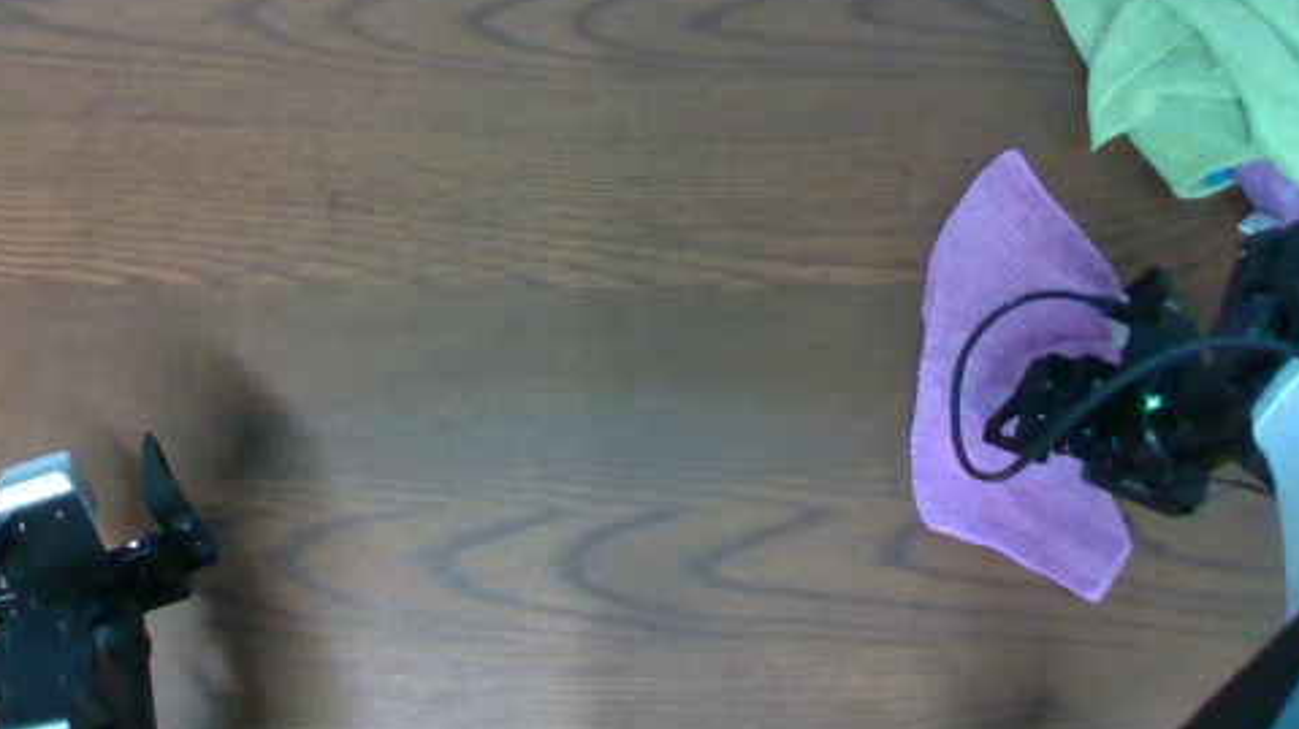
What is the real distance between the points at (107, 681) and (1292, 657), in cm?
50.6
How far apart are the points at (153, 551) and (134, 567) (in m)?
0.018
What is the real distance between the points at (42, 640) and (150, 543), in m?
0.109
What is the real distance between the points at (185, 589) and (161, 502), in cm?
6.1
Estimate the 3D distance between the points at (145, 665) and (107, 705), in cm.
7.5
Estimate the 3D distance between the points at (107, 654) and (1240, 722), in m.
0.493
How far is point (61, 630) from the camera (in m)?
0.594
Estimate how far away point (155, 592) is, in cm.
72.5
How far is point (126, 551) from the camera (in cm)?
69.1
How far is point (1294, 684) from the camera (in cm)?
42.5
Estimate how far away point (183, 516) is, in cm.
72.1
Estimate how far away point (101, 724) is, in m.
0.608
